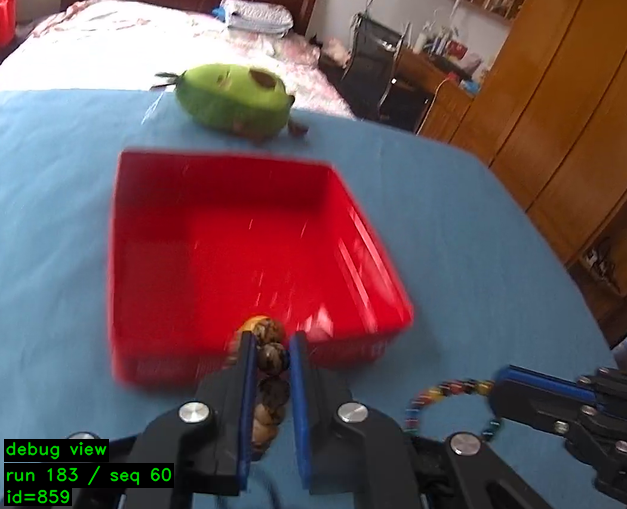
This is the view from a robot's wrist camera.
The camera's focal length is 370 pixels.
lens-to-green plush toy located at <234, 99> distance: 0.48 m
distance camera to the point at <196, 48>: 1.66 m
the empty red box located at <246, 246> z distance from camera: 0.39 m
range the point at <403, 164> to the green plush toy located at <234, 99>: 0.35 m
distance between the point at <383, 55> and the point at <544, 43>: 1.01 m
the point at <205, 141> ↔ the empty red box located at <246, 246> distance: 0.20 m
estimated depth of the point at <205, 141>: 0.49 m
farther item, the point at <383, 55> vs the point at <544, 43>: the point at <383, 55>
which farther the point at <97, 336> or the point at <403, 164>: the point at <403, 164>
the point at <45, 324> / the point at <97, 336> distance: 0.05 m
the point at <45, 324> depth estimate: 0.24 m
